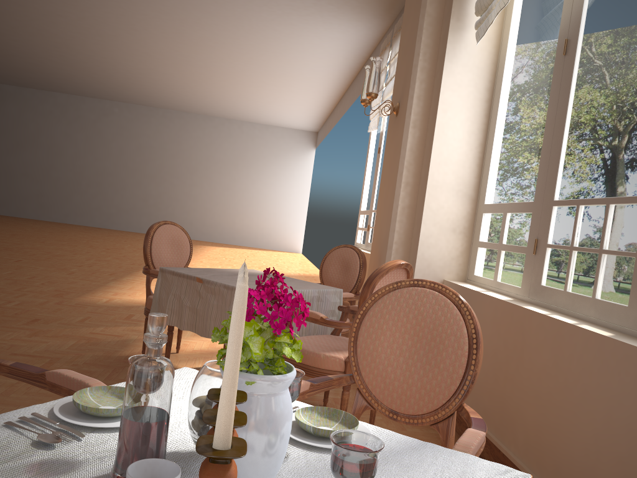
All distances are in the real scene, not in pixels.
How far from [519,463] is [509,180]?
1581 millimetres

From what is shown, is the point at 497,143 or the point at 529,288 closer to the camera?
the point at 529,288

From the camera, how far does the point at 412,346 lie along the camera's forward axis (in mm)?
1562

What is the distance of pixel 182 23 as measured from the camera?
9028 mm

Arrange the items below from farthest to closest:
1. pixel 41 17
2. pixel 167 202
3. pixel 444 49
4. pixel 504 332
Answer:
pixel 167 202, pixel 41 17, pixel 444 49, pixel 504 332

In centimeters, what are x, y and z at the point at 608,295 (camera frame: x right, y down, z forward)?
(114, 20, 218)

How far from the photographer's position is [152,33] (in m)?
9.78

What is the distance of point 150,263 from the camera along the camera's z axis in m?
3.72

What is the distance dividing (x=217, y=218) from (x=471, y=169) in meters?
14.9

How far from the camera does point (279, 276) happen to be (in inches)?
30.2

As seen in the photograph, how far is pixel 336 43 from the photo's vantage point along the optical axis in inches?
354

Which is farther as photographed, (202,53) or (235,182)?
(235,182)

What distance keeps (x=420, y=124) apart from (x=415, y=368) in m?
2.51

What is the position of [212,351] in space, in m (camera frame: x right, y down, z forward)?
(-0.79, 0.79, 4.11)

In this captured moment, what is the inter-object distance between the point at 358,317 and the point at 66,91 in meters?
17.6

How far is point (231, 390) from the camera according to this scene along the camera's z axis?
1.53 ft

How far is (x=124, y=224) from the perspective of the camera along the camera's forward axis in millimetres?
17526

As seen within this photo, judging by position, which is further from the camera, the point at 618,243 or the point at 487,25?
the point at 487,25

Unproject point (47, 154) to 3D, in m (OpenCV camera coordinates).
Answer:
(-8.44, -2.83, 17.18)

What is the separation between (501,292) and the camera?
10.1 feet

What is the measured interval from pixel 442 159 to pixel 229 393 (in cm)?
330

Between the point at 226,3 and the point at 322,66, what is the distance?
2900 mm

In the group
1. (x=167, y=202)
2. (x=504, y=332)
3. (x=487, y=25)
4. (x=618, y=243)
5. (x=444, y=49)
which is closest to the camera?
(x=618, y=243)
